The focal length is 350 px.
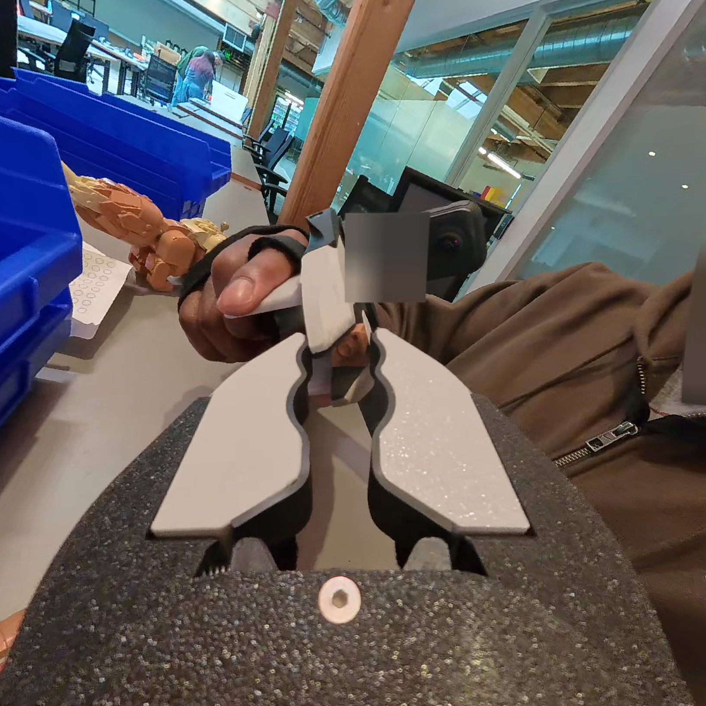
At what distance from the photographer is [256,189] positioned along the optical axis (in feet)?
5.26

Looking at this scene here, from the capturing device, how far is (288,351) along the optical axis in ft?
0.37

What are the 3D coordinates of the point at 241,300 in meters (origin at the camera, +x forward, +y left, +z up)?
(0.147, 0.048, 0.022)

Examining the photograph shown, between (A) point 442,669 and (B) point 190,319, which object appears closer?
(A) point 442,669

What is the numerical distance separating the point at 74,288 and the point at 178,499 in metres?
0.31

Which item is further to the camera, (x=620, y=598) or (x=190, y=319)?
(x=190, y=319)

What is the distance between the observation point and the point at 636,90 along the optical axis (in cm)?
177.0

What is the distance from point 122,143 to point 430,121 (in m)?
3.66

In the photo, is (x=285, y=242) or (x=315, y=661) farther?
(x=285, y=242)

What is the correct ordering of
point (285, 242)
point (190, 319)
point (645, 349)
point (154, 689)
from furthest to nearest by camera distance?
point (645, 349) > point (190, 319) > point (285, 242) > point (154, 689)

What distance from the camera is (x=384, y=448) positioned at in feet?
0.26

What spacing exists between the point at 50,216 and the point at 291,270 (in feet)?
0.52

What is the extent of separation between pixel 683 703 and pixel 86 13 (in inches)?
304.03

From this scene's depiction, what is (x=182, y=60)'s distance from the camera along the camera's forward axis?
15.476 ft

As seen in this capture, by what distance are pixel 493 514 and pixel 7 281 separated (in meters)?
0.21

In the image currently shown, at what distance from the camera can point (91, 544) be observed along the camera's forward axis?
58 mm

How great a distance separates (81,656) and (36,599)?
1.4 cm

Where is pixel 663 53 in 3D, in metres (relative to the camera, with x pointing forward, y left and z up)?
(1.709, -1.432, 1.387)

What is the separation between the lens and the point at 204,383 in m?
0.31

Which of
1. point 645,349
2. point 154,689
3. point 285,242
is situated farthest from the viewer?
point 645,349

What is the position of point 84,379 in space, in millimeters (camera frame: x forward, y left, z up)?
(255, 201, -20)

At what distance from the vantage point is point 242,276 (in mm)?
156

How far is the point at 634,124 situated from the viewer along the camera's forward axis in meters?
1.83
